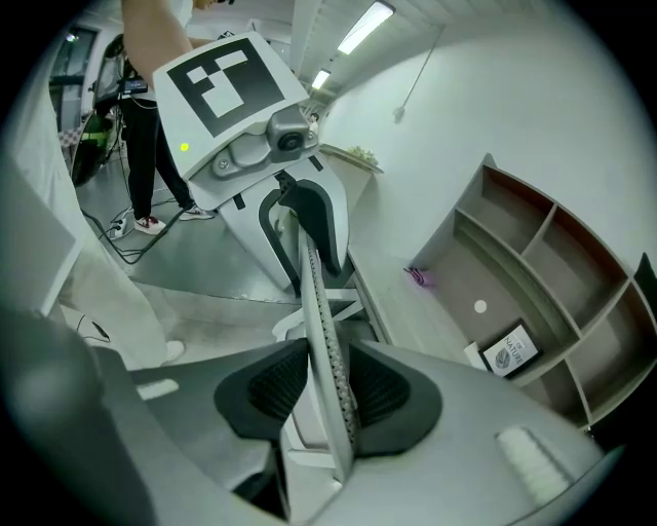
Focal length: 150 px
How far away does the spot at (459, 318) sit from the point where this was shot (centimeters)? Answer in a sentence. The depth of the spot at (459, 318) is 51.0 cm.
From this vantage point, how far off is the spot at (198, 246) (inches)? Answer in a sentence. From where the picture was taken, the spot at (198, 246) is about 31.5 in away.
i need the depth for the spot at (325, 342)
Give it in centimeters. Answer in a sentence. In camera coordinates, the spot at (325, 342) has a depth of 9.3 cm.
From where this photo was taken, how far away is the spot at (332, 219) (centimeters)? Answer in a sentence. The distance from the camera to the spot at (332, 219) is 13.0 cm.
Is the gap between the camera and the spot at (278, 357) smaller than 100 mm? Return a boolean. true
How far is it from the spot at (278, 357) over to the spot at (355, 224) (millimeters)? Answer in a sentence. The spot at (355, 224) lies at a distance from the spot at (278, 357) of about 1349 mm.
